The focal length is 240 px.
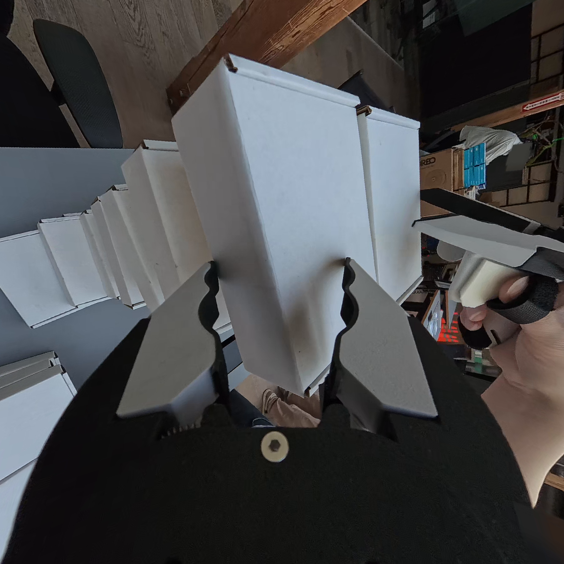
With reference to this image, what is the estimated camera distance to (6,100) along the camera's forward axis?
0.534m

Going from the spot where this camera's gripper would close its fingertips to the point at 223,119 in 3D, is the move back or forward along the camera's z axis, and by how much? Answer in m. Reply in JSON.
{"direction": "back", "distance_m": 0.061}

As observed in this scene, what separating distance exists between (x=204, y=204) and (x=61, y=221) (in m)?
0.441

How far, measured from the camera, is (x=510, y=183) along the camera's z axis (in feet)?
14.183

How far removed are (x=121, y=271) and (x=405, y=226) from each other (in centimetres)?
36.3

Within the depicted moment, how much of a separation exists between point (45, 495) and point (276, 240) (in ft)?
0.317

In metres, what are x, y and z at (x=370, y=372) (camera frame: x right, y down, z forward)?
(0.026, 0.027, 0.069)

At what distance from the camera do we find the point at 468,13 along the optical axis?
3250mm

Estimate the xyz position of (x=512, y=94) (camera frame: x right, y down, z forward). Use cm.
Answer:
(426.4, -346.1, 437.3)

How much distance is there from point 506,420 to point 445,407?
24.1 centimetres

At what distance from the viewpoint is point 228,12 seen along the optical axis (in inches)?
62.51

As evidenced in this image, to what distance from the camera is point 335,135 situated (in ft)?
0.432

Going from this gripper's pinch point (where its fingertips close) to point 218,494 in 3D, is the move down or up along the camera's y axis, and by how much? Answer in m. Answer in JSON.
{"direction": "down", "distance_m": 0.054}

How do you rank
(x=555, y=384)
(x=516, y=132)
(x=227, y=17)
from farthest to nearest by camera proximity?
(x=516, y=132) > (x=227, y=17) > (x=555, y=384)

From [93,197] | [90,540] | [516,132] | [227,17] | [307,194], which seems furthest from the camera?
[516,132]

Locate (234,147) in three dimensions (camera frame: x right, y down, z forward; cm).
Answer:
(-1.9, -5.3, 9.3)

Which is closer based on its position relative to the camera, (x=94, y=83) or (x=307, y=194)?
(x=307, y=194)

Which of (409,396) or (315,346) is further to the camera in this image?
(315,346)

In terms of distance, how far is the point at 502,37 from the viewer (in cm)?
390.8

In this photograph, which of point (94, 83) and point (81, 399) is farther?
point (94, 83)

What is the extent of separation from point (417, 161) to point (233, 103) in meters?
0.210

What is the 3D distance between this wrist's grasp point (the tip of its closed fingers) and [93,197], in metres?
0.571

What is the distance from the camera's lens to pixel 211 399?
73mm

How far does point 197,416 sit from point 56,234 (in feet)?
1.624

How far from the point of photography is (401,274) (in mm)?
219

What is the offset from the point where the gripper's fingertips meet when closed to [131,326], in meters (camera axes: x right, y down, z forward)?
(-0.367, 0.123, 0.425)

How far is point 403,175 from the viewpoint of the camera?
0.206 m
